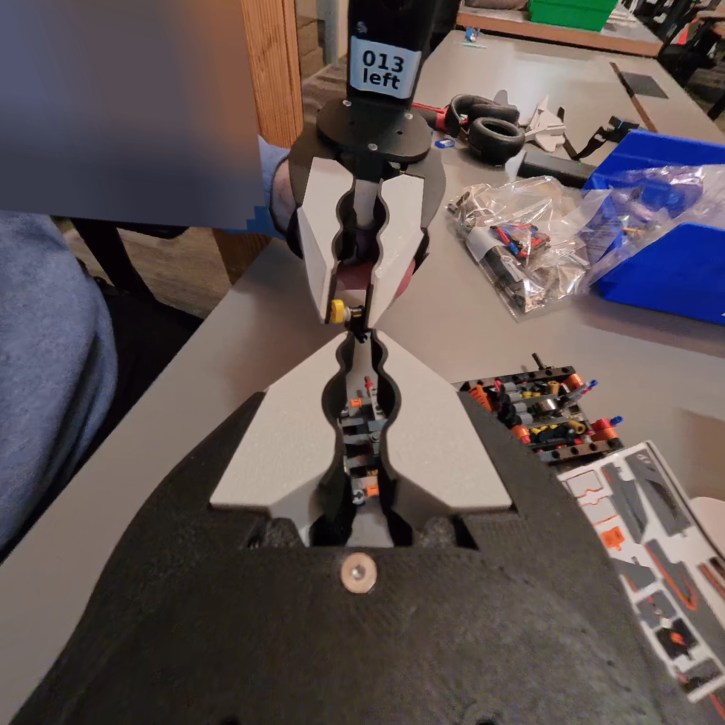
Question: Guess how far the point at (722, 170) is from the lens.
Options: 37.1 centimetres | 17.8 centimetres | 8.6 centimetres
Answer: 37.1 centimetres

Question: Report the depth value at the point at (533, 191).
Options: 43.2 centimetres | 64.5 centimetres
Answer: 43.2 centimetres

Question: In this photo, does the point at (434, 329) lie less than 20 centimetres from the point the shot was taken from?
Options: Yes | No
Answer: No

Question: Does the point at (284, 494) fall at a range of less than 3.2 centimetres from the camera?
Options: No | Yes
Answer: No

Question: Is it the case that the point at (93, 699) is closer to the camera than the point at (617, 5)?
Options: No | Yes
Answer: Yes

